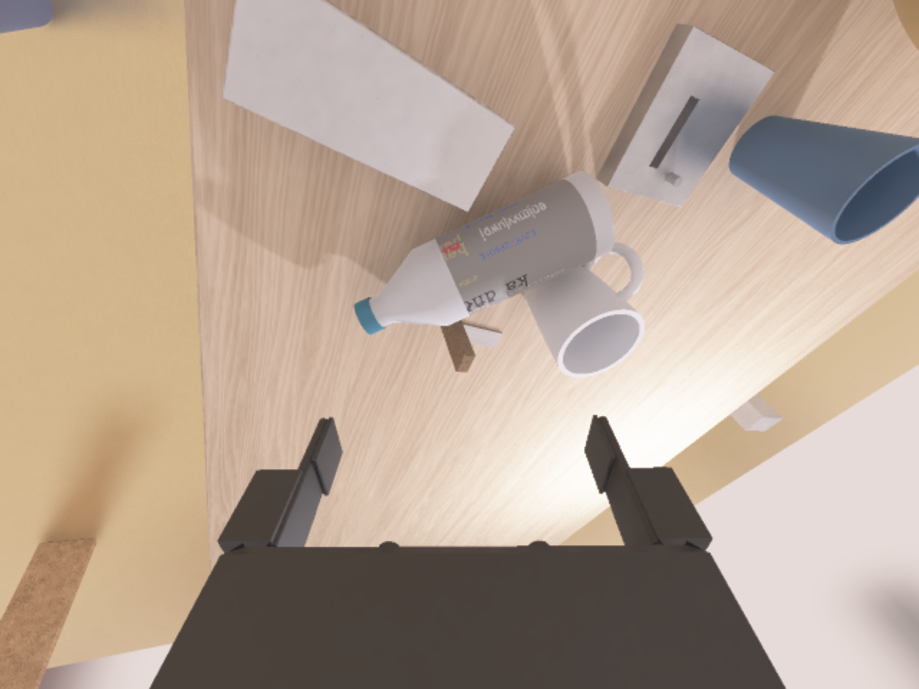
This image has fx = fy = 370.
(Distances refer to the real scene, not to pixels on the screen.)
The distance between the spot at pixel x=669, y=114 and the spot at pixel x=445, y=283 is 21.3 cm.
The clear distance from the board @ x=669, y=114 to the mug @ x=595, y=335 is 4.1 cm.
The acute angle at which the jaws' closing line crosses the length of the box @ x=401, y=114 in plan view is 31 degrees.
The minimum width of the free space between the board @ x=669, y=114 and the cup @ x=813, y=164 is 3.1 cm.
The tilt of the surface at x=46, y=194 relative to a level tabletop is 0 degrees.
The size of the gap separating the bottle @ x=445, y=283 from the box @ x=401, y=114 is 1.7 cm.
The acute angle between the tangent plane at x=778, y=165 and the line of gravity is 6 degrees.
